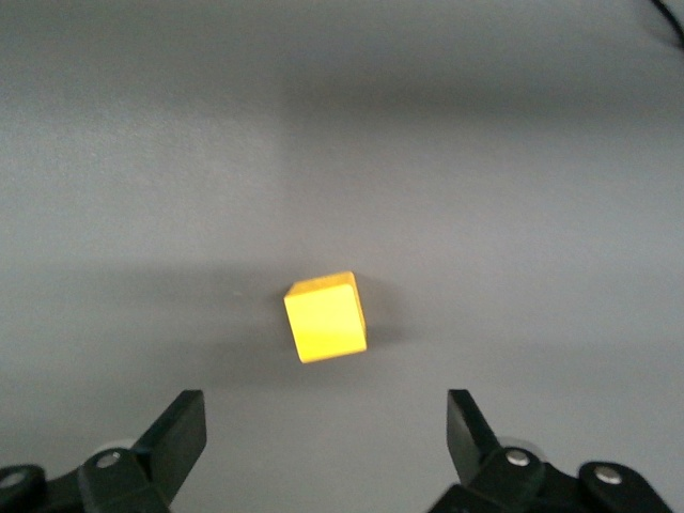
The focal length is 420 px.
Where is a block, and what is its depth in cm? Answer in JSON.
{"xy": [322, 305], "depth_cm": 29.3}
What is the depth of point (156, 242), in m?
0.34
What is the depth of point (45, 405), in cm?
36.2
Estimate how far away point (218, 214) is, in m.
0.33
